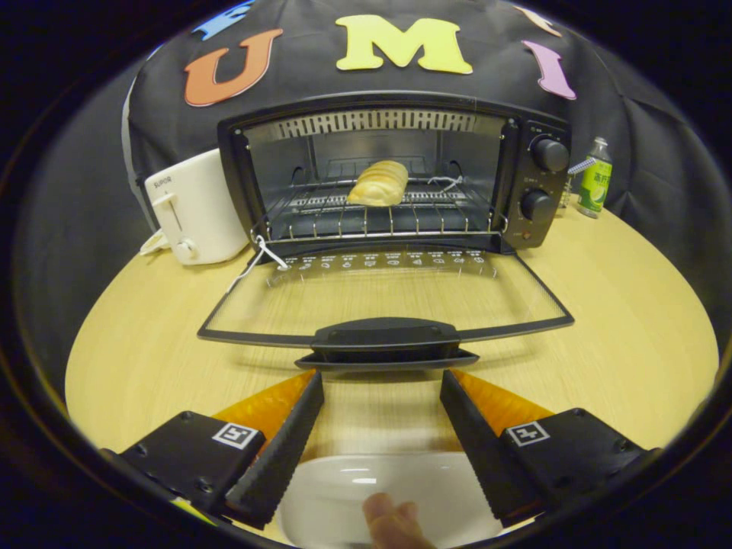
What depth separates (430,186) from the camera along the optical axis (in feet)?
1.04

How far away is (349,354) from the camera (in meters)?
0.13

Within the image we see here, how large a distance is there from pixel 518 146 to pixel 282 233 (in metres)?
0.25

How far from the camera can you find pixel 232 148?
173 millimetres

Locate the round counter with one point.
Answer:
(140, 358)

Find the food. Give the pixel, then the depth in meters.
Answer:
(379, 183), 0.200 meters

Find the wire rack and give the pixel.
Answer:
(377, 217)

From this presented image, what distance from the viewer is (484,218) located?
231 mm

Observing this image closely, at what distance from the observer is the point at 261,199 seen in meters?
0.23

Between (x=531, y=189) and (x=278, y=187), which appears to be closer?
(x=531, y=189)

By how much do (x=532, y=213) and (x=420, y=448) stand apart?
242mm

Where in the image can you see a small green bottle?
(595, 179)

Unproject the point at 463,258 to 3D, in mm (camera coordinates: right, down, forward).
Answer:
(108, -22, 261)

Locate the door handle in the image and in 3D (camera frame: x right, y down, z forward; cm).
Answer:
[386,339], at (1.1, 4.0, 13.0)

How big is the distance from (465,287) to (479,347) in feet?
0.24

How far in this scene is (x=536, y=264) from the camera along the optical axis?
0.24 m

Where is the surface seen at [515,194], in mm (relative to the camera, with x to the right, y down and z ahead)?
(138, -88, 193)

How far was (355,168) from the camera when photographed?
385mm

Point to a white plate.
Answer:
(362, 488)

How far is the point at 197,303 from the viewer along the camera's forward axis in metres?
0.24

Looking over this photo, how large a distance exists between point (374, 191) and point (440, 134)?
26.0cm

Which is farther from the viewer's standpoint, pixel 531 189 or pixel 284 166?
pixel 284 166

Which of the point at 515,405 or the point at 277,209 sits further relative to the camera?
the point at 277,209
